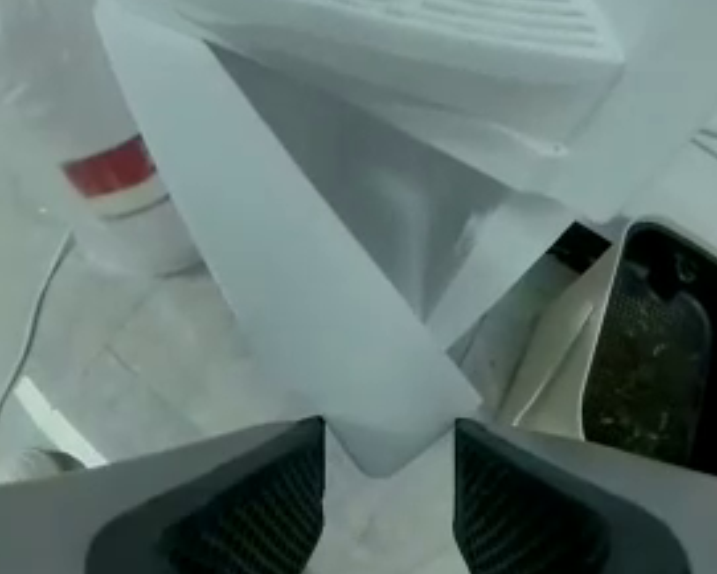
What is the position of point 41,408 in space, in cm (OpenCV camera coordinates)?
(-42.9, 17.5, 46.8)

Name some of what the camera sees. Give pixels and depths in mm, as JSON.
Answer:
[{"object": "cabinet door", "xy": [255, 212], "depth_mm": 127}, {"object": "drip tray", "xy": [369, 1], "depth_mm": 84}]

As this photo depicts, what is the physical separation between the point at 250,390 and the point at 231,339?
0.068m

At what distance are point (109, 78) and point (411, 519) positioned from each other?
0.531m

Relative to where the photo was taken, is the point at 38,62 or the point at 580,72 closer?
the point at 580,72

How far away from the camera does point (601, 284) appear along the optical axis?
32.0 centimetres

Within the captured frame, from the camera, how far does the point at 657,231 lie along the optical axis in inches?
13.81

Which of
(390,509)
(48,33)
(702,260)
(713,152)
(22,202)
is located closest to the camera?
(48,33)

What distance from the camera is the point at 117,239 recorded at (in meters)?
0.431

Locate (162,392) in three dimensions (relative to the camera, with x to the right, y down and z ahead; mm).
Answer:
(-248, 138, 486)

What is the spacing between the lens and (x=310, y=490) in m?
0.107

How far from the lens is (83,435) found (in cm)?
46.4

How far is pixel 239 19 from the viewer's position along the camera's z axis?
10.3 centimetres

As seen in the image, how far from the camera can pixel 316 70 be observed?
0.117 meters

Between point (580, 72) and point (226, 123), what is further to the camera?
point (226, 123)

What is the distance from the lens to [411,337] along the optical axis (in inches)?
4.72

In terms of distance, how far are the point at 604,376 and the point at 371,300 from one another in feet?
1.163

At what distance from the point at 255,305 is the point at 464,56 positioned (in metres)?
0.092
